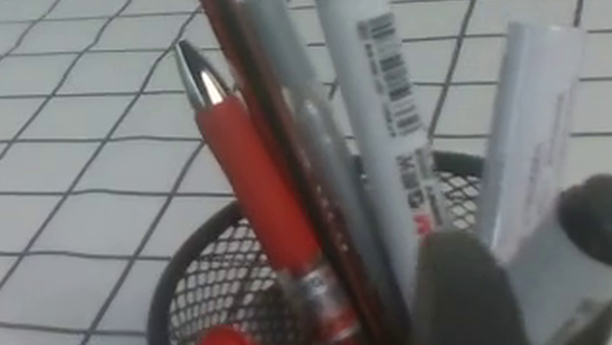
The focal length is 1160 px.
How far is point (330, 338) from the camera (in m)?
0.25
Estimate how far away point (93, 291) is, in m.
0.42
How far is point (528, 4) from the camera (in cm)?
53.7
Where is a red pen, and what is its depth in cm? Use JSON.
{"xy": [278, 220], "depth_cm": 25.0}
